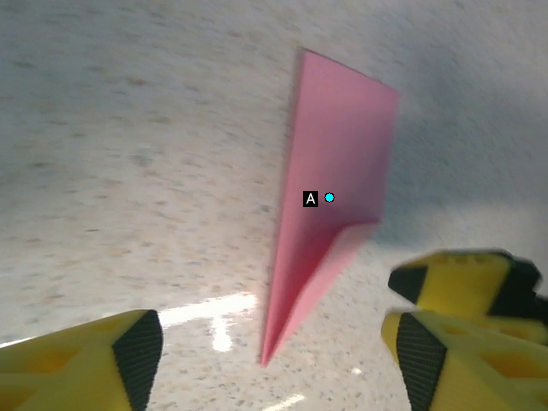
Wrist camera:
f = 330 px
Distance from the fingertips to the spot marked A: 14 centimeters.
